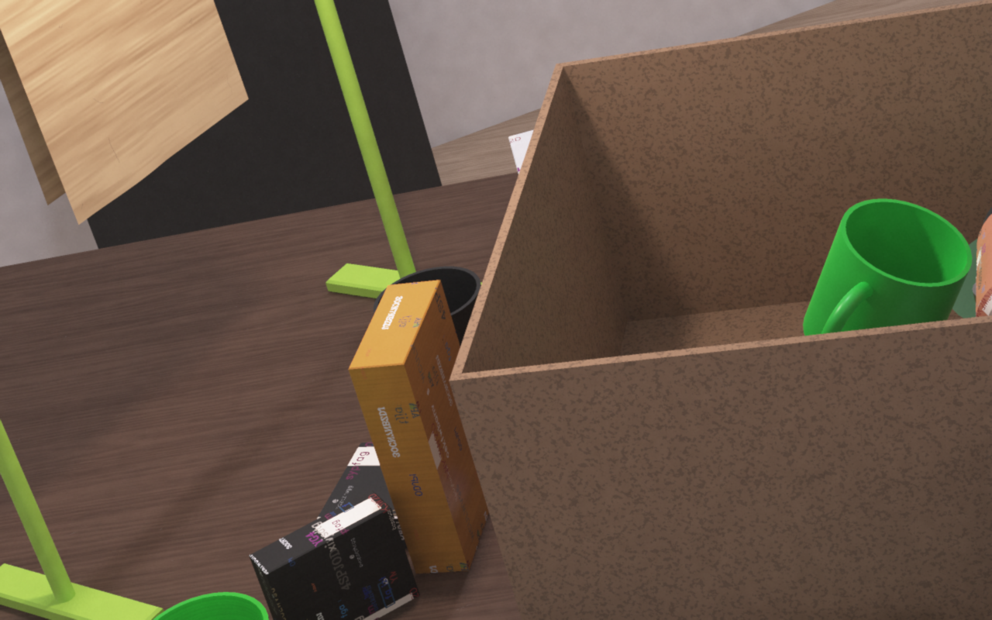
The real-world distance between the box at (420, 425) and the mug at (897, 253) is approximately 1.0 feet.
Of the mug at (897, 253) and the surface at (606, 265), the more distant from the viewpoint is the surface at (606, 265).
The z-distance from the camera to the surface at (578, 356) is 4.9 feet.
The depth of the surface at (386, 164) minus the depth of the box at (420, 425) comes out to 6.4 feet.
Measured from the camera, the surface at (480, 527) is 4.8 feet away.
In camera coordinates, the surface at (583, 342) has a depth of 5.0 feet.
